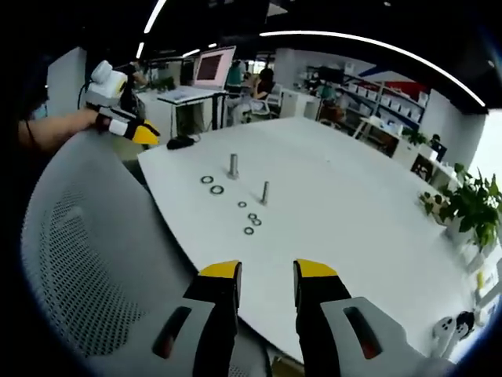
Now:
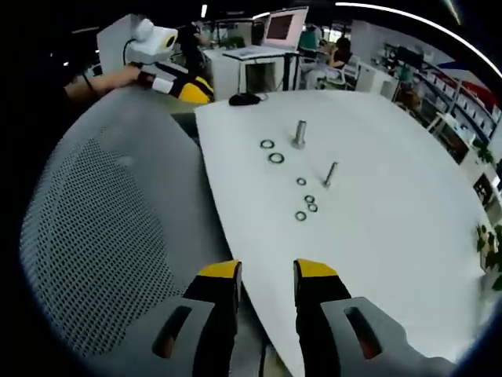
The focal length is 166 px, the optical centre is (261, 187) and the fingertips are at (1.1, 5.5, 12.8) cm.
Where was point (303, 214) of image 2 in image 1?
[251, 229]
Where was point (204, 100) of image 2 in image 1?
[154, 141]
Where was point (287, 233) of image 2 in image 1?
[241, 246]
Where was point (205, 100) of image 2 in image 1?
[154, 142]
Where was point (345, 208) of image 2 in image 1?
[285, 217]
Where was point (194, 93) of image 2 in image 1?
[145, 134]
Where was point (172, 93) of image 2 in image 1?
[127, 136]
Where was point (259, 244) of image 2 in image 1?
[220, 260]
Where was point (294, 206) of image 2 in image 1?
[240, 224]
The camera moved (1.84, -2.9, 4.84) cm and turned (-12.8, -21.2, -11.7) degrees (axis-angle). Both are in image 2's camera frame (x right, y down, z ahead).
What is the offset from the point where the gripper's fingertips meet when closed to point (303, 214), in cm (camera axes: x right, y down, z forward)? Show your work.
In image 1: (251, 229)
Lens distortion: small
Corrected for the turn = (251, 229) rotated by (12.8, 21.2, 11.7) degrees = (309, 195)
Disparity in y = 195 - 214 = -19 px
Pixels from centre = 195 - 187 = 8 px
Depth = (focal length * move down - pixels from centre * move ahead) / disparity = (166 * (-2.9) - 8 * 4.84) / (-19) = (-481.4 - 38.72) / (-19) = -520.12 / (-19) = 27.4 cm
Right of the camera ~ 7.2 cm
Down from the camera ~ 4.6 cm
From the fingertips = (right, down, depth) - fingertips = (7.2, 4.6, 27.4) - (1.1, 5.5, 12.8) = (6.1, -0.9, 14.6) cm
Between the fingers? no
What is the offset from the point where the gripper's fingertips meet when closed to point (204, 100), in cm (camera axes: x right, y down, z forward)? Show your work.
In image 1: (154, 141)
Lens distortion: too large to triangulate
Estimated depth ~ 23.2 cm
Right of the camera ~ -9.3 cm
Down from the camera ~ -14.3 cm
From the fingertips = (right, down, depth) - fingertips = (-9.3, -14.3, 23.2) - (1.1, 5.5, 12.8) = (-10.4, -19.8, 10.4) cm
Between the fingers? no
